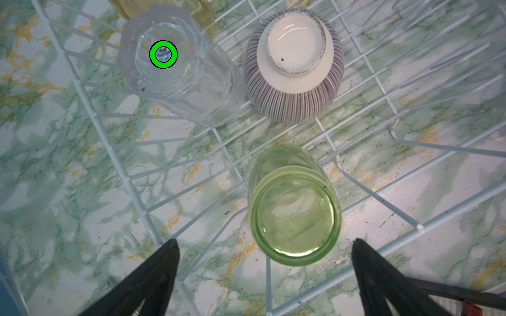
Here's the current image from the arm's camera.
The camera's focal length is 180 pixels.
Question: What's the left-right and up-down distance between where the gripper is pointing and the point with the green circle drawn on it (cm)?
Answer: left 7.2 cm, up 8.6 cm

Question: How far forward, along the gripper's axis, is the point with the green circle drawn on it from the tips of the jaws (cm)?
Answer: 8.4 cm

